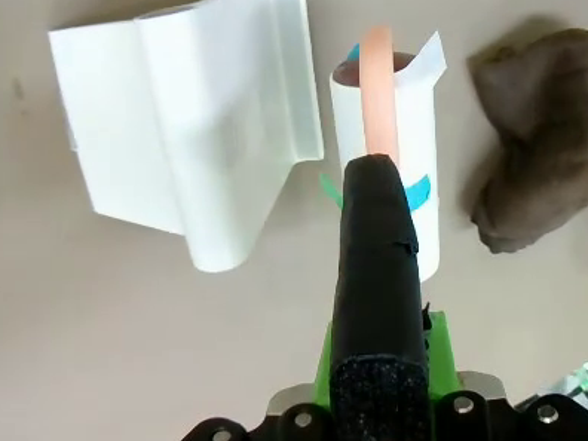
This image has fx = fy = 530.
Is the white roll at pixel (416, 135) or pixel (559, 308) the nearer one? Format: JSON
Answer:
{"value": "white roll at pixel (416, 135)"}
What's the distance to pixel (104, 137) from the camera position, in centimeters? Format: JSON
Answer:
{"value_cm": 25.4}
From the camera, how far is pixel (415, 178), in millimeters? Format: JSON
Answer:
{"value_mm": 222}
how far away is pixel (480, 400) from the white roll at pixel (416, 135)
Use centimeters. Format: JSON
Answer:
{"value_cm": 13.4}
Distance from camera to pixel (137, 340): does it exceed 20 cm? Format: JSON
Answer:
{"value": true}
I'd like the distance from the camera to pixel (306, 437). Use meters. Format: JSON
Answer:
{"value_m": 0.100}
